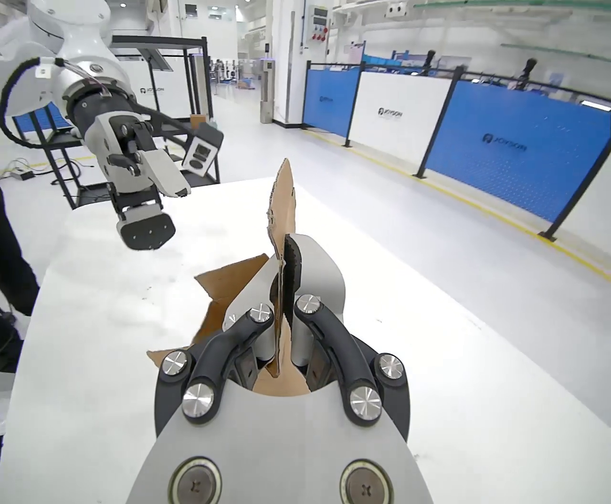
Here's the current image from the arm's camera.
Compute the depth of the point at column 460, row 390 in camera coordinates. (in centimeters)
The camera is 25.9 cm from the point at column 460, row 390.
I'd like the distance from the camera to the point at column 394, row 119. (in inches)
The point at column 394, row 119 sits about 105.0 in away.
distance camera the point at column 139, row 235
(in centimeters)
Roughly 25.8 cm.
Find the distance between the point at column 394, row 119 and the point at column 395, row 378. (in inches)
Approximately 127.9 in.
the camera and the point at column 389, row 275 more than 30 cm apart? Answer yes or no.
Yes.
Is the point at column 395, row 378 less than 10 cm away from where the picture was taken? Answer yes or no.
Yes.
